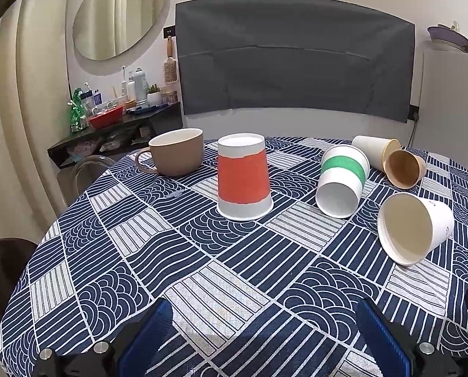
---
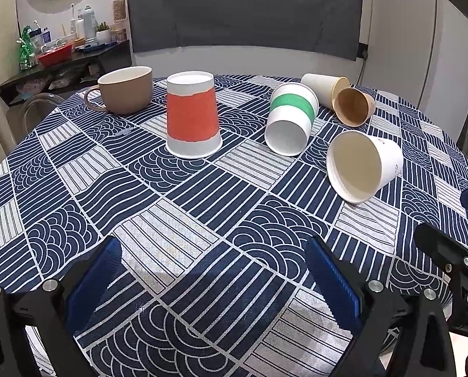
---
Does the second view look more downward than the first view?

Yes

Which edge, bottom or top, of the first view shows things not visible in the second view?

Top

